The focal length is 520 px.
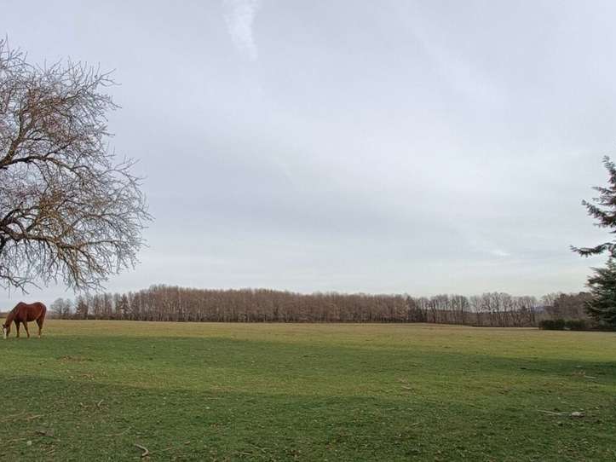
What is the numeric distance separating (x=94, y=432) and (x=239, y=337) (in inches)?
1256

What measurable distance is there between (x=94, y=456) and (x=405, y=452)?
13.8ft

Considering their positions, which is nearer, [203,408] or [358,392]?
[203,408]

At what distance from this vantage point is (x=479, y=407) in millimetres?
10879

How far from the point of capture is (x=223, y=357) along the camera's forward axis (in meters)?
22.1

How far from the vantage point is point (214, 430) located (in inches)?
329

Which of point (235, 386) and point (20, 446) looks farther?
point (235, 386)

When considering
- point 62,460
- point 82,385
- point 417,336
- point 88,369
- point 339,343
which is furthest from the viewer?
point 417,336

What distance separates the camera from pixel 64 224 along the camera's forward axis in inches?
600

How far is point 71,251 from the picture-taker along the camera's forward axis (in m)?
15.8

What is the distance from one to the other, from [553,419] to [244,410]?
215 inches

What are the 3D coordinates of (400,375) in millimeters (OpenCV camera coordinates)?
(2874, 4588, 16971)

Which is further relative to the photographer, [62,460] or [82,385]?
[82,385]

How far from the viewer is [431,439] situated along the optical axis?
7931 mm

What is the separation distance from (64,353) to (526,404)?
18.0m

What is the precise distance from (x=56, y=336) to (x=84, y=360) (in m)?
15.6

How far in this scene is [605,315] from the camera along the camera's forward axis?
74.0 feet

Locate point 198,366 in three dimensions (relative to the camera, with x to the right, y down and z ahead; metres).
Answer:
(-4.03, 4.91, 18.62)

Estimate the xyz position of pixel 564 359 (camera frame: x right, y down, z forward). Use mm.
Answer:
(12106, 6140, 26448)

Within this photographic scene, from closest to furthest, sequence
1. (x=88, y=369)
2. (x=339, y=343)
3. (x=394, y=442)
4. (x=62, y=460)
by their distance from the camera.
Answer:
(x=62, y=460), (x=394, y=442), (x=88, y=369), (x=339, y=343)

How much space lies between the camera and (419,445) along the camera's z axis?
762cm

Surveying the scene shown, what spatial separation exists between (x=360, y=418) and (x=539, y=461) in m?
3.03

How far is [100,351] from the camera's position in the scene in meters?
22.7
